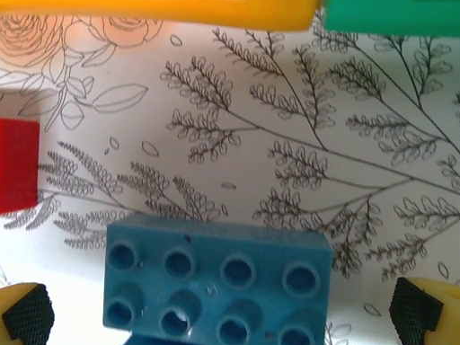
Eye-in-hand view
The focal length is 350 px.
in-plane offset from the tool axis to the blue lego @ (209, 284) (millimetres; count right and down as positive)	(-3, -1)
